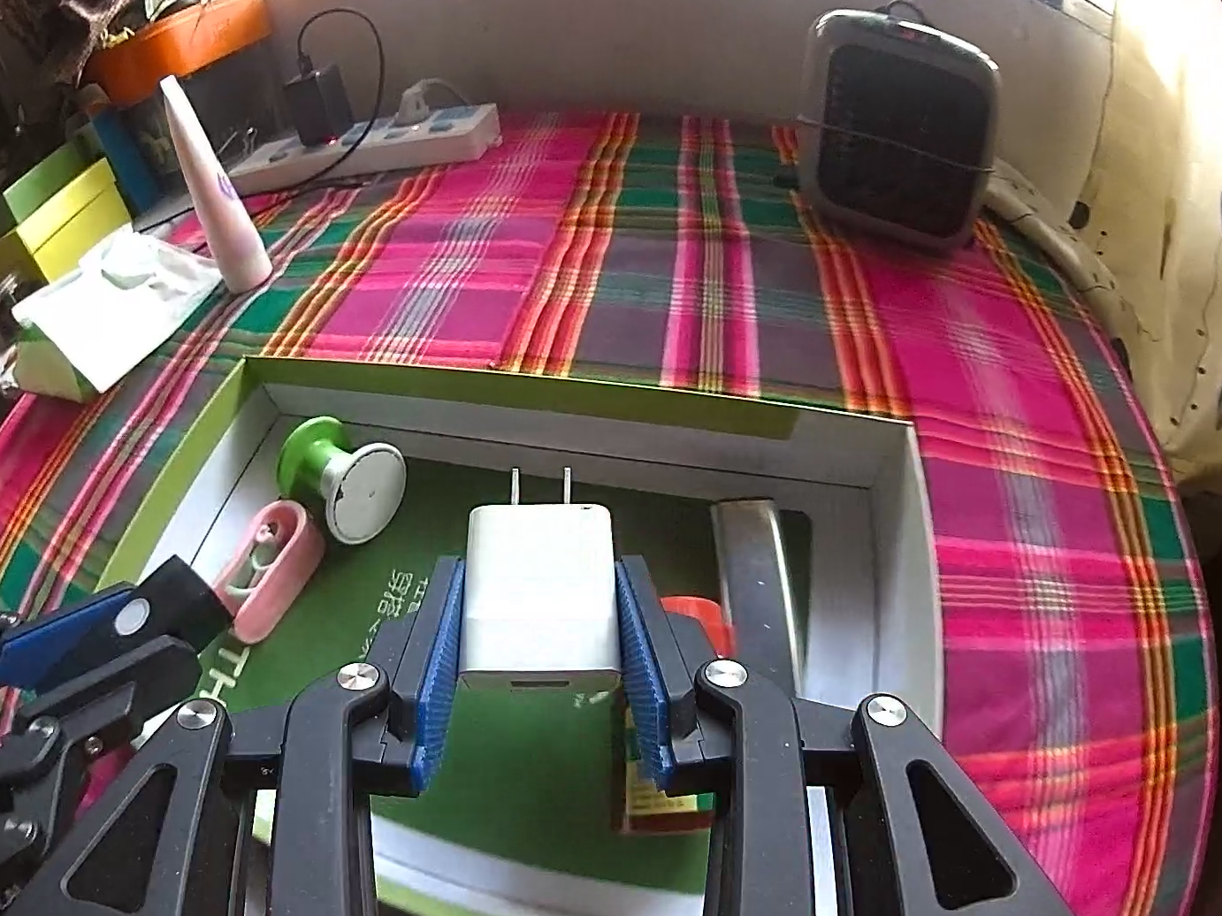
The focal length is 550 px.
Find the true width of the white charger. Measure in inches. Reply in plain English. Answer: Best guess: 1.3 in.
What's farther from the viewpoint: the white charger or the spool? Reply in plain English. Answer: The spool is further away.
